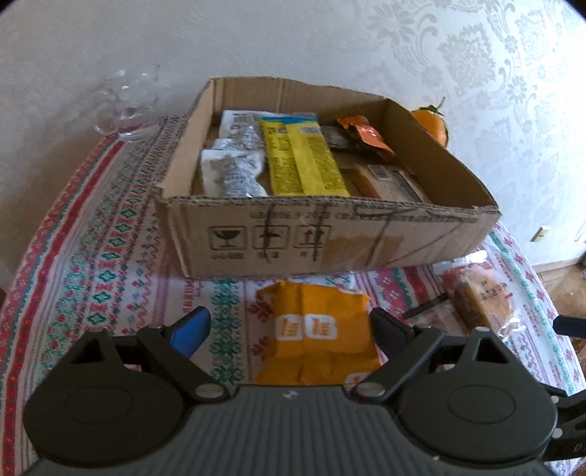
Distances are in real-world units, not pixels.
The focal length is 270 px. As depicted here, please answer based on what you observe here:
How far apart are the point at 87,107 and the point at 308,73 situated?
1.174 feet

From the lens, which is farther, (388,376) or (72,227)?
(72,227)

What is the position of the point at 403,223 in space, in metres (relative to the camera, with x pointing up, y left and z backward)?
(0.014, -0.070, -0.159)

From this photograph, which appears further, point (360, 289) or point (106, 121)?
point (106, 121)

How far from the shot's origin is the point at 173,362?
0.069 m

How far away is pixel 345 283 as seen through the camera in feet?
0.641

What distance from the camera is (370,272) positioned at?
0.679ft

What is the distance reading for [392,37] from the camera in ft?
1.016

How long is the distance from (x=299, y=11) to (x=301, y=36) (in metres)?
0.042

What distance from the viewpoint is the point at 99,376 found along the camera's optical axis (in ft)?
0.177

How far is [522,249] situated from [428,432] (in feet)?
4.144

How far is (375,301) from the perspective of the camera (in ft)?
0.616

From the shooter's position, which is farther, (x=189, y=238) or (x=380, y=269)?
(x=380, y=269)

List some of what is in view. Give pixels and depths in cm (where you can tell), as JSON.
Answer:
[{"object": "clear glass", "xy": [128, 99]}, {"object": "orange-yellow packet", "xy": [322, 330], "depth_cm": 12.9}, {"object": "cardboard box", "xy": [366, 238], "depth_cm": 16.5}]

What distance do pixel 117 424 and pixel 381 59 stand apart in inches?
18.93

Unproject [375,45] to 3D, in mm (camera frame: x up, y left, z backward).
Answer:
(307, -131, -320)

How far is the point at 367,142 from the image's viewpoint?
243 mm

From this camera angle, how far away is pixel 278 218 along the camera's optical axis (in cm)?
14.3
